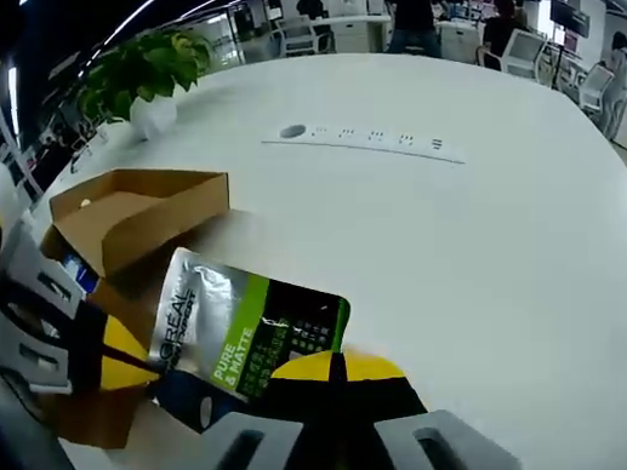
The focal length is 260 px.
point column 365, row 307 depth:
185 mm
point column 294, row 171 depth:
307 mm
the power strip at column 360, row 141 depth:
325 mm
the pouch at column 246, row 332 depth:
144 mm
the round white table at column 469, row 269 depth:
183 mm
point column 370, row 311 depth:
182 mm
